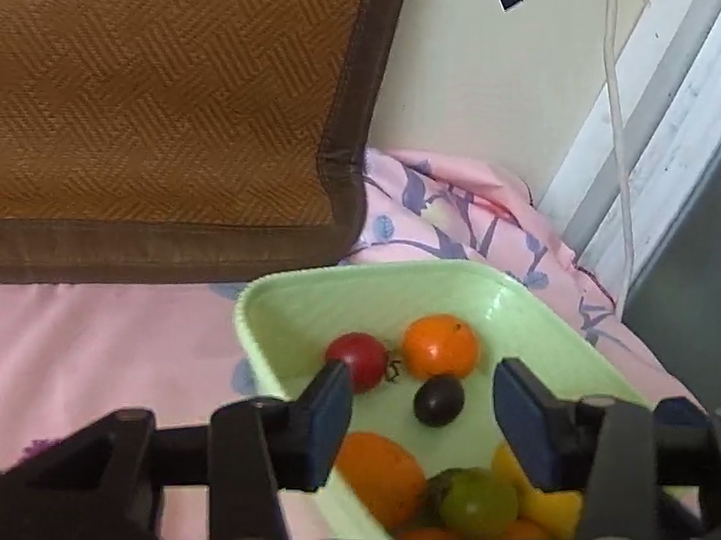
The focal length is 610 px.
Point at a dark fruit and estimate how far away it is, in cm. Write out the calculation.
Location: (441, 398)
Edges: (413, 401), (464, 401)
Span in the image = 464 - 413 = 51 px
Real span ≈ 2.4 cm
Distance from the camera = focal length * real span / span in the image = 610 * 2.4 / 51 = 28.7 cm
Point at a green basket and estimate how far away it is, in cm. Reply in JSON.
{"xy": [286, 317], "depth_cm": 26.3}
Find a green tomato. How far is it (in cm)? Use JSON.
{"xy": [478, 505], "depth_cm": 19.8}
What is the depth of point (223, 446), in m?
0.085
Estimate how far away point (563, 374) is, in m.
0.313
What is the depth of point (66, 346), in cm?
23.5
